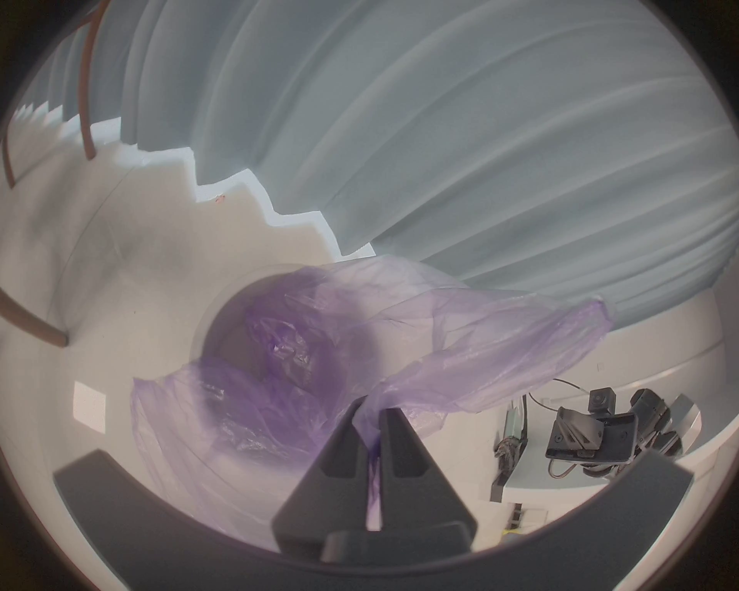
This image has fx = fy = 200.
Operator: Under 20 inches from the camera, the spot at [433, 126]? Return a boolean.
Robot: True
Operator: Compute the depth of the spot at [333, 116] in camera coordinates.
Robot: 10.3 inches.
Operator: Camera-to-spot at [497, 197] range?
Robot: 15.0 inches.
Operator: How much more depth does the spot at [261, 160] have than the spot at [207, 163]?
Robot: 3.9 inches.
